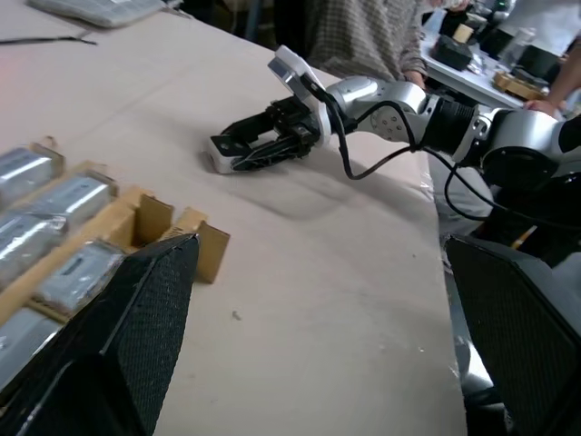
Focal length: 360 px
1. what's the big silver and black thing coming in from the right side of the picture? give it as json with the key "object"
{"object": "robot arm"}
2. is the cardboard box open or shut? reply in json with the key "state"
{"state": "open"}
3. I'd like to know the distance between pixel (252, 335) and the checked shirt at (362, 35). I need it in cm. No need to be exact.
89 centimetres.
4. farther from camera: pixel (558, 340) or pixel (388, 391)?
Pixel (388, 391).
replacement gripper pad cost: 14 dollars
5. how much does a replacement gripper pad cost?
a replacement gripper pad costs 14 dollars.
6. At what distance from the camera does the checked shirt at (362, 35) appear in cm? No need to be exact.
91 centimetres.
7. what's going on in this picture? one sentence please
a silver and black robot arm reaches over a pale tabletop with its gripper at a small whitish object, while a cardboard box of wrapped silvery items sits on the left and people stand in the background.
